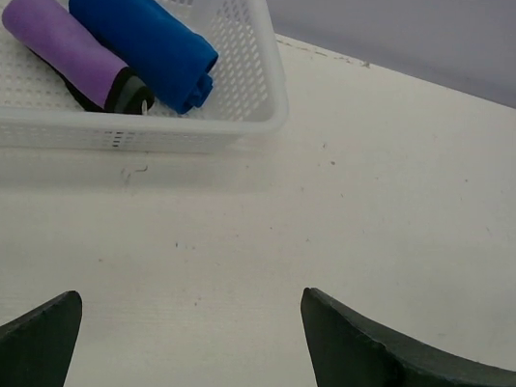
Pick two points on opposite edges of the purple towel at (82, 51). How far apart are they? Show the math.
True span ≈ 4.9 cm
Edge pixels: (60, 74), (95, 39)
Span in pixels = √((95 − 60)² + (74 − 39)²) = 49 px
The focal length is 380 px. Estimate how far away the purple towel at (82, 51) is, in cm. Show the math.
Depth = focal length × true span / span in pixels = 380 × 4.9 / 49 = 38.0 cm
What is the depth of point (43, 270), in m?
0.337
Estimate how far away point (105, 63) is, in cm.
36.3
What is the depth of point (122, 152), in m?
0.398
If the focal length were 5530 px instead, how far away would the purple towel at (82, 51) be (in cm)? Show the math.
Depth = focal length × true span / span in pixels = 5530 × 4.9 / 49 = 553.0 cm
